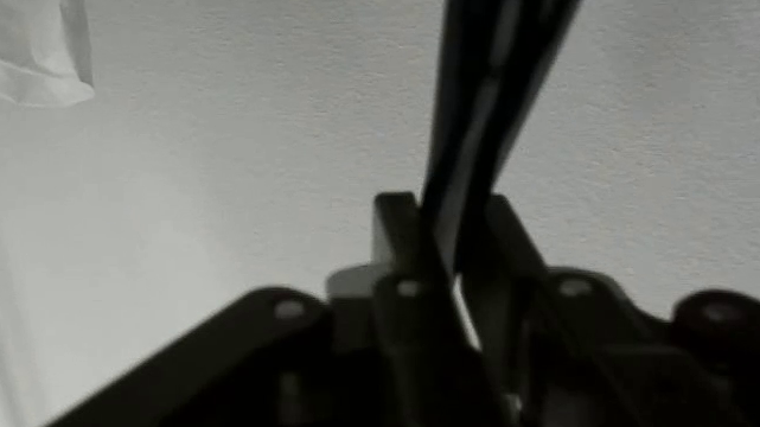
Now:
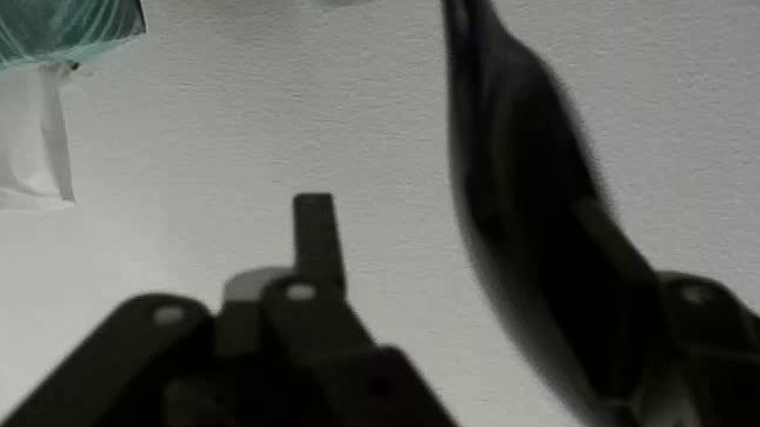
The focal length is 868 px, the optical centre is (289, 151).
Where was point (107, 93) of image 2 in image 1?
[147, 50]
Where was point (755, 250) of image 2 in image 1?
out of view
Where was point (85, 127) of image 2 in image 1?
[126, 85]
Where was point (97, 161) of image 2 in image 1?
[137, 120]
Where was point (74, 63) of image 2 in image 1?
out of view
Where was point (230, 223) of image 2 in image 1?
[268, 180]
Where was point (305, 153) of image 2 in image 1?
[345, 106]
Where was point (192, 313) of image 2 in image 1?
on the gripper
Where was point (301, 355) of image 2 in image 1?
on the gripper
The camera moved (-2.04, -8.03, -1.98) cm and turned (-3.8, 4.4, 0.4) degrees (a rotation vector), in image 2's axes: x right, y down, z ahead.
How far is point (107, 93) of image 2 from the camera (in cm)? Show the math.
Match in image 1: (147, 50)
Lens distortion: small
Corrected for the turn = (147, 50) rotated by (3.8, -4.4, -0.4) degrees = (75, -10)
Parallax in y = -10 − 93 = -103 px
Pixels from centre = -10 − 151 = -161 px
Depth = (focal length × move down − pixels from centre × move ahead) ÷ parallax = (868 × (-8.03) − (-161) × (-1.98)) ÷ (-103) = (-6970.04 − 318.78) ÷ (-103) = -7288.82 ÷ (-103) = 70.8 cm
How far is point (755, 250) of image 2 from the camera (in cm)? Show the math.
Match in image 1: out of view, so can't triangulate
Depth ≈ 61.4 cm
